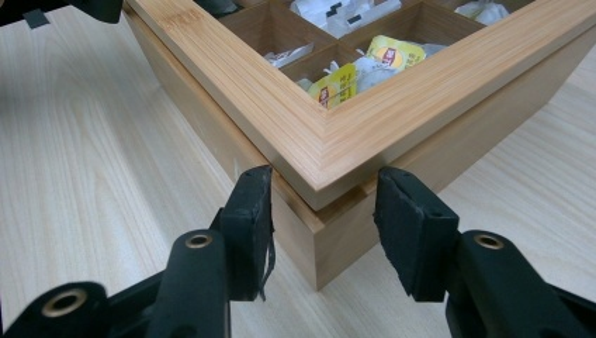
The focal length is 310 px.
The spot at [555, 107] sits 0.229 m from the camera.
The real-world distance between the spot at [125, 269] and the spot at [460, 179] is approximately 0.214 m.
The vector from the spot at [201, 195] to the spot at [221, 158] has a length of 0.030 m.
Comparing the spot at [201, 195] and the spot at [125, 269], the more distant object is the spot at [201, 195].
